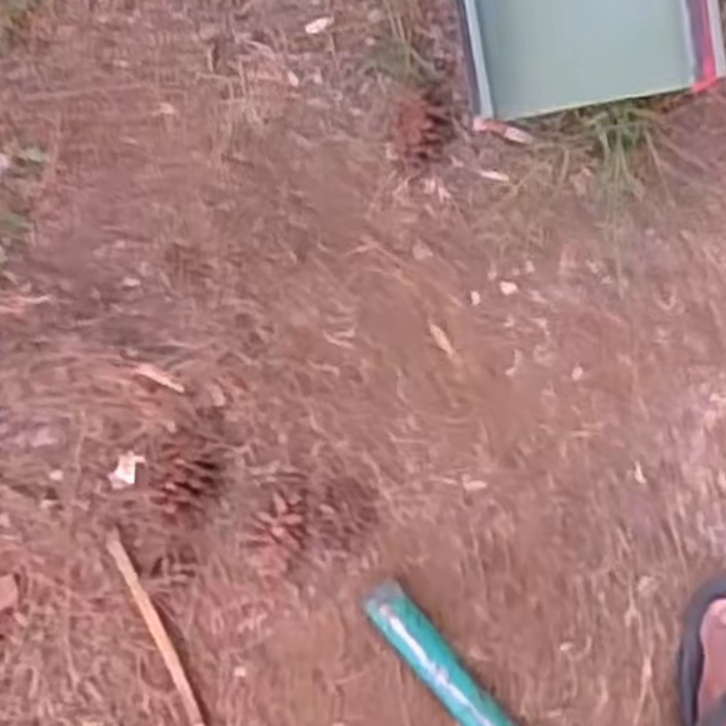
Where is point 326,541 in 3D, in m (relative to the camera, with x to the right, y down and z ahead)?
(-0.027, 0.134, 0.850)

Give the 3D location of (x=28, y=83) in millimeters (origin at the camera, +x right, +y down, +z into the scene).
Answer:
(-246, -206, 864)

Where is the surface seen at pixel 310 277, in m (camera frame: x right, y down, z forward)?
(-0.039, -0.064, 0.863)

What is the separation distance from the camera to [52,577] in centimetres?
87.7

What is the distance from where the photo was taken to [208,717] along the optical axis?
0.880 m

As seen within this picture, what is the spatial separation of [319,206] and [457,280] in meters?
0.117

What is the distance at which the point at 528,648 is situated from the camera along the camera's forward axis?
873mm

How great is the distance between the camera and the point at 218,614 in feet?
2.889

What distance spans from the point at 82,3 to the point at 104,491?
1.180 feet

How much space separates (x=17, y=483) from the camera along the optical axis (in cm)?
88.1

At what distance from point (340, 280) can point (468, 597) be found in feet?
0.862

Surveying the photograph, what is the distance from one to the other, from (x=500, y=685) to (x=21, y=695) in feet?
1.217

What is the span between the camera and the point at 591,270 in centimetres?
84.6

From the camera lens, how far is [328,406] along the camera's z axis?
87.5cm

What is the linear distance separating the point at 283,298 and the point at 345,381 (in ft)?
0.258

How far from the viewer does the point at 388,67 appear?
833 mm

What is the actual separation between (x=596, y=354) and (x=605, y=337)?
15 millimetres

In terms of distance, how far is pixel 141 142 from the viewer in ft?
2.834
